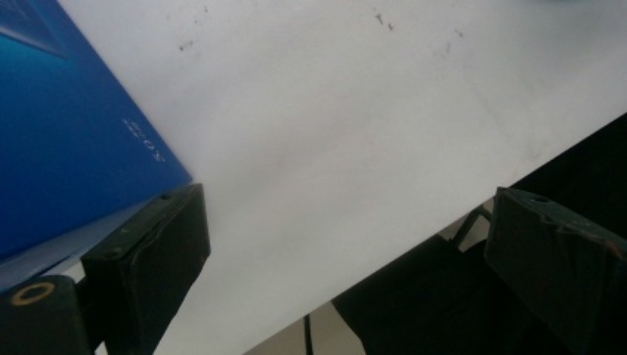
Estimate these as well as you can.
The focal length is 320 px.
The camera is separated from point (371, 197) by 9.9 in.
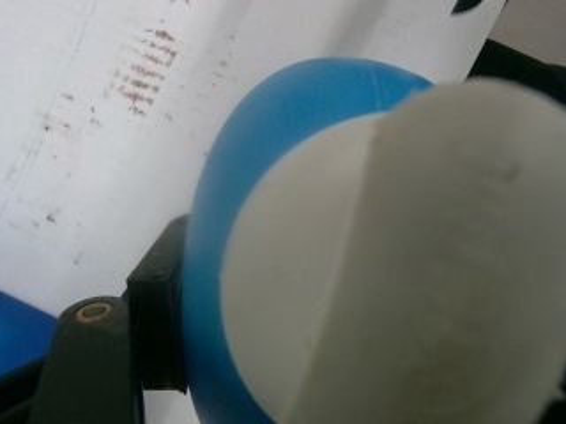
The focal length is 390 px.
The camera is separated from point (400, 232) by 2.2 in.
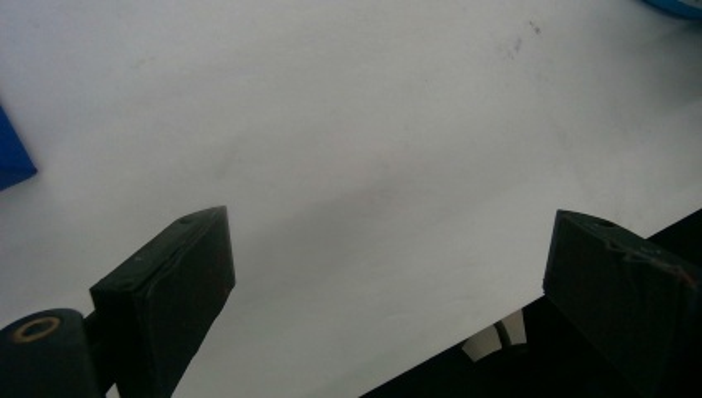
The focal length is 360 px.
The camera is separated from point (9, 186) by 5.3 in.
